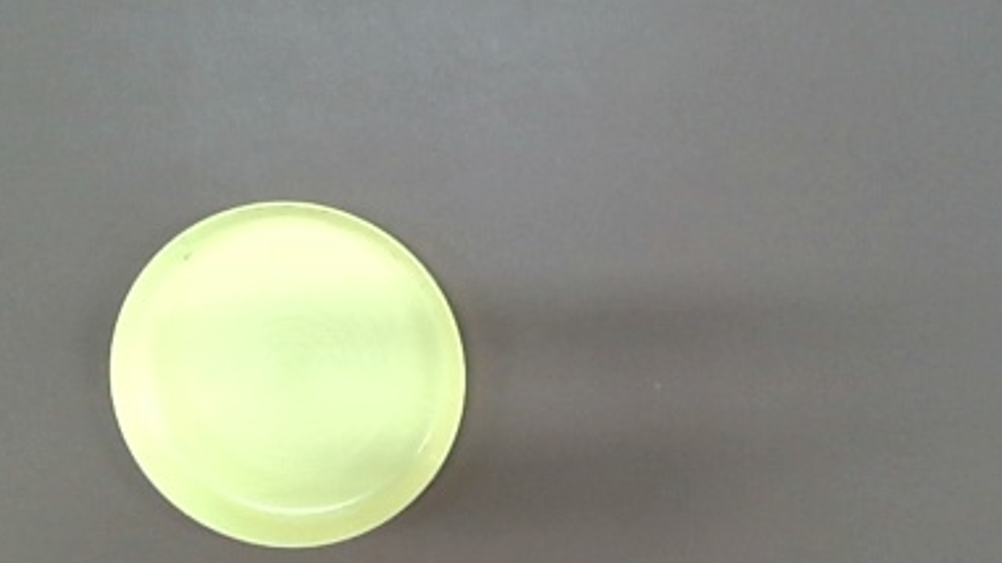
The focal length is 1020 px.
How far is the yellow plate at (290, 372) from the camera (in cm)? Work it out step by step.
Physical size ≈ 18.6 cm
Opposite edges: (111, 374), (464, 374)
Size in the image = 464 − 111 = 353 px
Distance from the camera = focal length × physical size ÷ size in the image = 1020 × 18.6 ÷ 353 = 53.7 cm
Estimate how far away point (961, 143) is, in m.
0.53
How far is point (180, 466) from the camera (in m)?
0.55
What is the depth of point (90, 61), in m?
0.52
